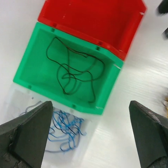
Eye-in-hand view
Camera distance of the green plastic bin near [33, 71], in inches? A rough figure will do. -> 12 in
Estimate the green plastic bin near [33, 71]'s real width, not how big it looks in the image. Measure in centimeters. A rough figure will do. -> 12 cm
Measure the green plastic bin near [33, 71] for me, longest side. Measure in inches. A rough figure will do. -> 7 in
